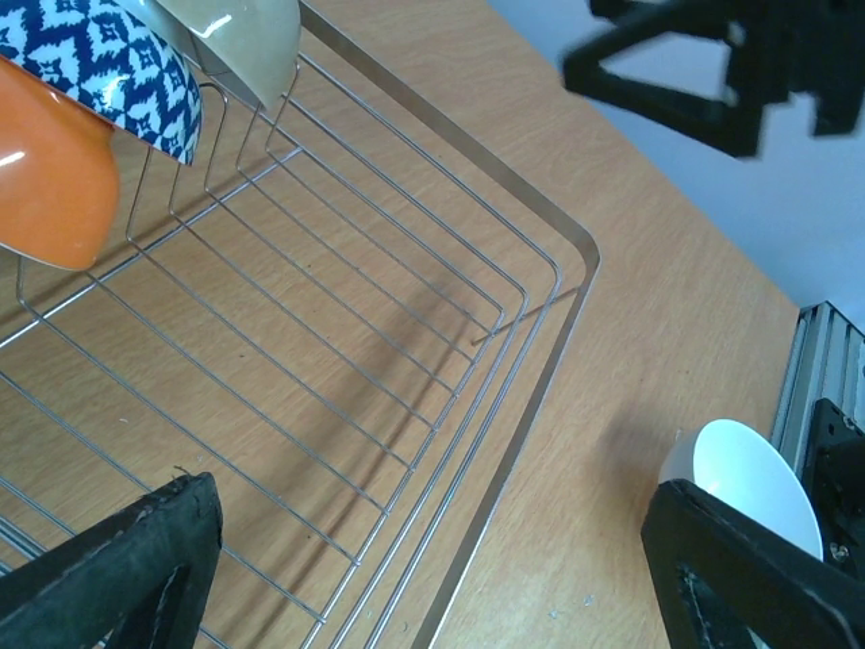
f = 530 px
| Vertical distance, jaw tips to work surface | 0.205 meters. |
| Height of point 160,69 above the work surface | 0.130 meters. |
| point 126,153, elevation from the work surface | 0.000 meters. |
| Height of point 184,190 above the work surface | 0.000 meters. |
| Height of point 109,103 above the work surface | 0.126 meters. |
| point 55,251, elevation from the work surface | 0.086 meters. |
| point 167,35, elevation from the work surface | 0.131 meters. |
